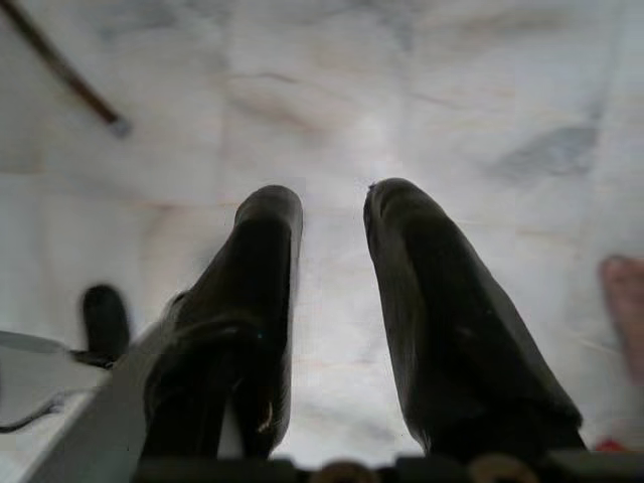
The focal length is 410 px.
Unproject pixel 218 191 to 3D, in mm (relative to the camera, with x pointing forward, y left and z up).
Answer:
(636, 161, 69)

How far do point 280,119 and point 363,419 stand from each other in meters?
0.51

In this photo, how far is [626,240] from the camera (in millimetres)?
692

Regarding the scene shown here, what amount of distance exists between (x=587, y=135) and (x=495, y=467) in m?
0.78

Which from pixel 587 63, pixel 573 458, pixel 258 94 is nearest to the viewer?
pixel 573 458

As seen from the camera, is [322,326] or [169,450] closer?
[169,450]

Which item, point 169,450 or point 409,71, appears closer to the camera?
point 169,450

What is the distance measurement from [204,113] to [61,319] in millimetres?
397

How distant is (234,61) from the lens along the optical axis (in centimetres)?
63.4

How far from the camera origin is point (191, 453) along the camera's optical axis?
0.216ft

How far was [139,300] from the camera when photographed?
63.9cm

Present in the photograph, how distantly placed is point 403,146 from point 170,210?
1.255 feet

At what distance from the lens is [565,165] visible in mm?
672

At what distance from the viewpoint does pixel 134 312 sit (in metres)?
0.64

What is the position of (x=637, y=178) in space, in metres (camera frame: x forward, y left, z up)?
(0.683, -0.540, 0.097)

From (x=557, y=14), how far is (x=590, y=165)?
0.930ft

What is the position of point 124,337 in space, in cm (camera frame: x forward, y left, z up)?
(63.2, 30.9, -16.1)

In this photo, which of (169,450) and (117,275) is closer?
(169,450)

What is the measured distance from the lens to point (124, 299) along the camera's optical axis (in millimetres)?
638

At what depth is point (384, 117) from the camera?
2.110 ft

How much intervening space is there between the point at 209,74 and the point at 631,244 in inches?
30.06

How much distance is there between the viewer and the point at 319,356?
65.9cm

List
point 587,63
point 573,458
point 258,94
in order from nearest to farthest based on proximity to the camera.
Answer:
1. point 573,458
2. point 258,94
3. point 587,63
